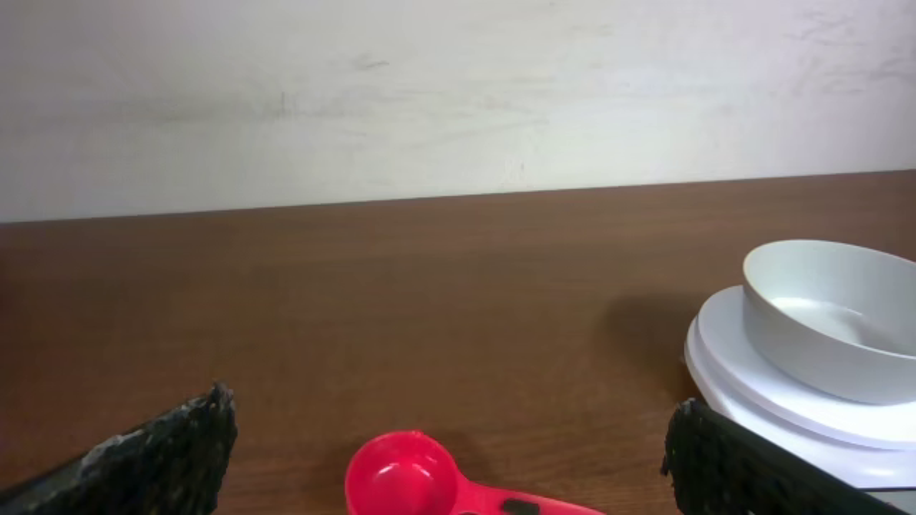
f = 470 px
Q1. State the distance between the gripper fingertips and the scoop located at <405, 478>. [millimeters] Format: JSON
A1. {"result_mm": 185}

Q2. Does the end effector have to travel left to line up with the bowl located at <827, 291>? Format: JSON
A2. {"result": false}

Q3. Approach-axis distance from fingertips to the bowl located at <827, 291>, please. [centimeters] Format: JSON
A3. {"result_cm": 20.9}

